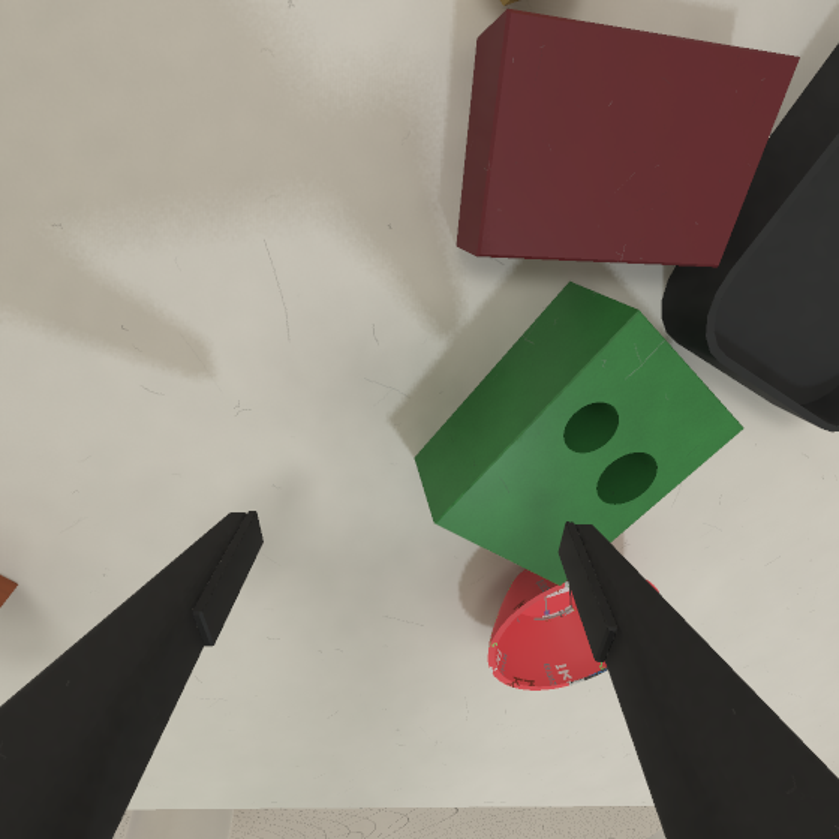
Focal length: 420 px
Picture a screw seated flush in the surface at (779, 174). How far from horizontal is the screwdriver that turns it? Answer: 0 degrees.
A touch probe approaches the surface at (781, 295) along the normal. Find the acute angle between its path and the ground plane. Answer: 90 degrees.
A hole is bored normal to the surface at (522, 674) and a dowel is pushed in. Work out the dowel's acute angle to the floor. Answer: 29 degrees.
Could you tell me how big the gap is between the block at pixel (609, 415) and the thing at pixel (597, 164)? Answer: 1.0 cm.
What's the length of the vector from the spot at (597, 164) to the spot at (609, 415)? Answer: 7.5 cm.
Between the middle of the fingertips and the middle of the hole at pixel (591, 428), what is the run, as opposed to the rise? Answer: 6.5 cm.
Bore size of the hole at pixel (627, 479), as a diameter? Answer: 2.3 cm.
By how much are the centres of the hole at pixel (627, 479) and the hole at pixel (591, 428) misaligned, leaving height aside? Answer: 3.0 cm.
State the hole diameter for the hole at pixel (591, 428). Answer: 1.9 cm.
